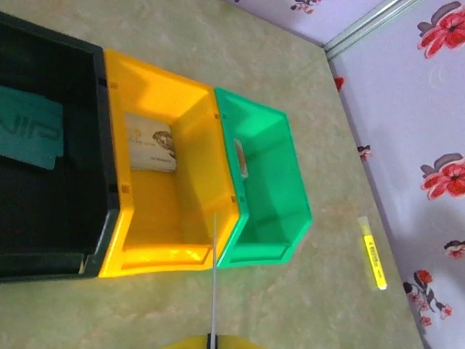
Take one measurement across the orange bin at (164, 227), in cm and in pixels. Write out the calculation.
Physical span ≈ 18.2 cm
Edges: (168, 270), (172, 73)
Span in pixels = sqrt((172 - 168)^2 + (270 - 73)^2) = 197 px
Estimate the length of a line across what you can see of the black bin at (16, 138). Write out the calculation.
Physical span ≈ 17.9 cm
Edges: (16, 18), (16, 278)
Span in pixels = 278 - 18 = 260 px
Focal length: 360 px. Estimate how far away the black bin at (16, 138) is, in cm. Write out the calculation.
Distance from the camera = focal length * physical span / span in pixels = 360 * 17.9 / 260 = 24.8 cm
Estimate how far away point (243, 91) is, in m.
0.545
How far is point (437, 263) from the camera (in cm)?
72.2
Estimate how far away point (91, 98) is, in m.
0.280
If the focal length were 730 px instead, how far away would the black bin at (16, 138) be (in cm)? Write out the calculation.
Distance from the camera = focal length * physical span / span in pixels = 730 * 17.9 / 260 = 50.3 cm
